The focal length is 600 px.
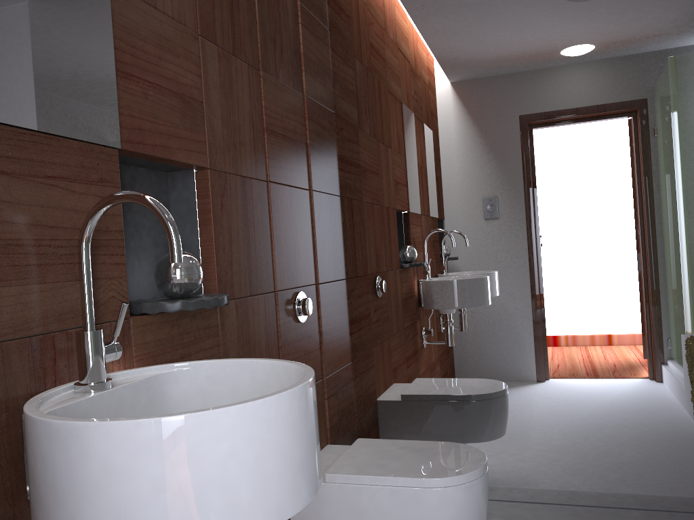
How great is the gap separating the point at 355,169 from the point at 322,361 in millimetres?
739

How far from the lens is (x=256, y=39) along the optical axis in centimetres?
171

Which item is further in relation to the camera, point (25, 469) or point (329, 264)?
point (329, 264)

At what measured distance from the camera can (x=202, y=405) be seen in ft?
3.61

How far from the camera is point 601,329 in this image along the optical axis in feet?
6.64

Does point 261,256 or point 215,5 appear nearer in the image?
point 215,5

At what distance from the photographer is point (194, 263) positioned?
49.0 inches

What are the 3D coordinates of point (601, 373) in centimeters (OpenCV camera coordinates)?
(86, 38, 203)

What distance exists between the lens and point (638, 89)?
1967 millimetres

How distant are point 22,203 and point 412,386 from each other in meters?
1.61

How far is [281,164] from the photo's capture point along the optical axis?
182 cm

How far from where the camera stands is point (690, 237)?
6.34 feet

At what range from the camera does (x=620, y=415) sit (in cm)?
201

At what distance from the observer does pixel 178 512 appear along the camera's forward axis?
2.33 feet

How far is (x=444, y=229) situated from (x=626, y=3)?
37.2 inches

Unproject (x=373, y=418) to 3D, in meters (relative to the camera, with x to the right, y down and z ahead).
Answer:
(0.10, 0.61, 2.29)

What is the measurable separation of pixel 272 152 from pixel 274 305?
1.46ft

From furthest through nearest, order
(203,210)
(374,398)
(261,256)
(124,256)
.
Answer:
(374,398) > (261,256) > (203,210) > (124,256)

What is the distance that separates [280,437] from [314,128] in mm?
1460

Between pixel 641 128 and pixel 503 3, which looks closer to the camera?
pixel 641 128

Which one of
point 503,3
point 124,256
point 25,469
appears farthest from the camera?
point 503,3

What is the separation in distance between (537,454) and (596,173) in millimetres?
989

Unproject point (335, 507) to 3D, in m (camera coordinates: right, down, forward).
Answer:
(-0.03, 0.69, 1.67)
